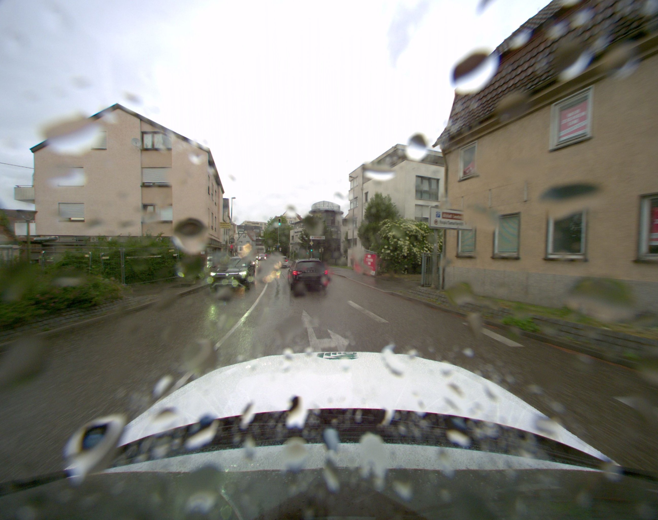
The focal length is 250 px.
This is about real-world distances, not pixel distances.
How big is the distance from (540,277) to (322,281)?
7.58 metres

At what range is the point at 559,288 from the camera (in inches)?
280

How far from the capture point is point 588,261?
6518 mm

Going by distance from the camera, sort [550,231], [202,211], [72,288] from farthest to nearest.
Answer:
[202,211] → [550,231] → [72,288]

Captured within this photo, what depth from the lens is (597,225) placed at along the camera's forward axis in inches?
250

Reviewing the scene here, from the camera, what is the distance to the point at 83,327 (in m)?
5.82

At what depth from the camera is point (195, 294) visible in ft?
36.4

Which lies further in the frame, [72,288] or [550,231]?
[550,231]

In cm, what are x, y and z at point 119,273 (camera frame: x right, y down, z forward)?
(-1174, 80, 1349)

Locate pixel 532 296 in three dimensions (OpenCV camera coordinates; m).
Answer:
(6.26, 1.19, 7.75)

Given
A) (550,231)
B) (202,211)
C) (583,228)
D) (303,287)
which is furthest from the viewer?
(202,211)

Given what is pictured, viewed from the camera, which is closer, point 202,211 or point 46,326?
point 46,326

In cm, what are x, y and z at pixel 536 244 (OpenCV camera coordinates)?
(632, -43, 768)

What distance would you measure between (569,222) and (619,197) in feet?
6.71

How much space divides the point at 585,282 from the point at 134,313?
12.8m

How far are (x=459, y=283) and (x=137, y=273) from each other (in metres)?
16.7

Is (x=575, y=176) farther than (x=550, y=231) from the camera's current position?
No

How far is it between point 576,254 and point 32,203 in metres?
35.2

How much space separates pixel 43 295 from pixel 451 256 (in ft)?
41.9

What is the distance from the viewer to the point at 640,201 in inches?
223

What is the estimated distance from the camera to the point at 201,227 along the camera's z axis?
18.5 meters

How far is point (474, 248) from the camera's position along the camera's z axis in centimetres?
983

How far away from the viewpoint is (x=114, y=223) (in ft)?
61.7
